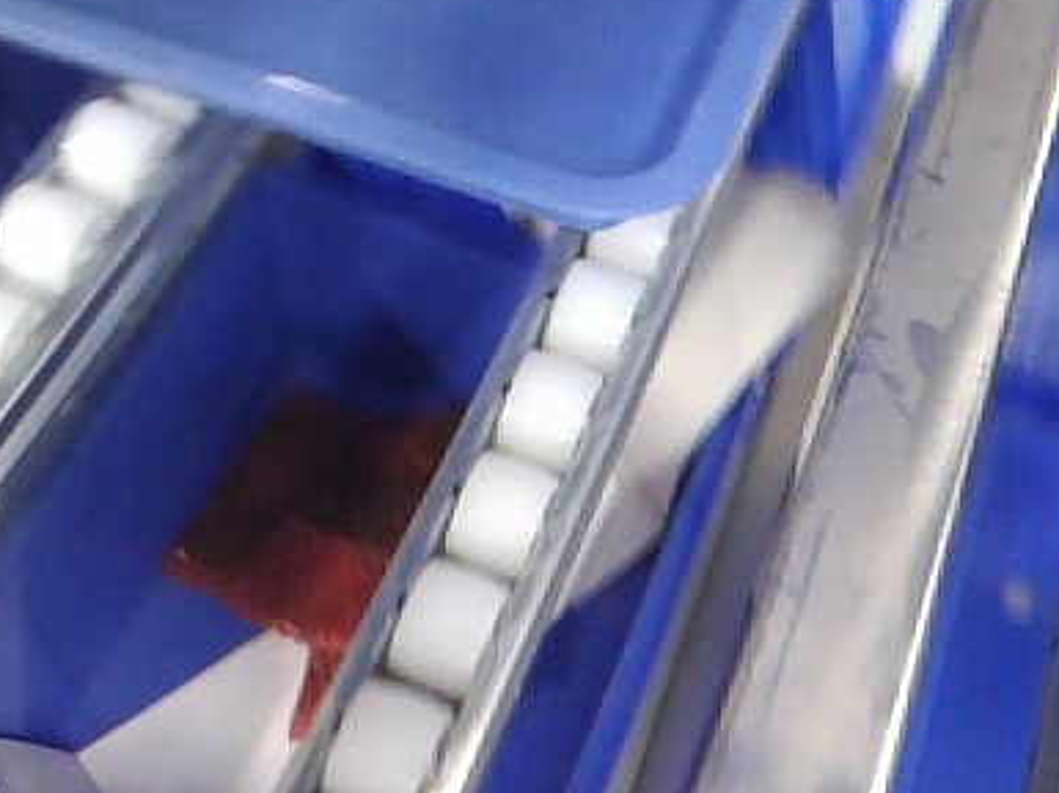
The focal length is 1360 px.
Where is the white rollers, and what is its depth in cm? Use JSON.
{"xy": [504, 505], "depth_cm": 34.0}
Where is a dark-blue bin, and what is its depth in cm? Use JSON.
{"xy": [94, 626], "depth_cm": 83.3}
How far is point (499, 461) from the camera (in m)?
0.353
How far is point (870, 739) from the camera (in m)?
0.295
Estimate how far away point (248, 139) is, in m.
0.408
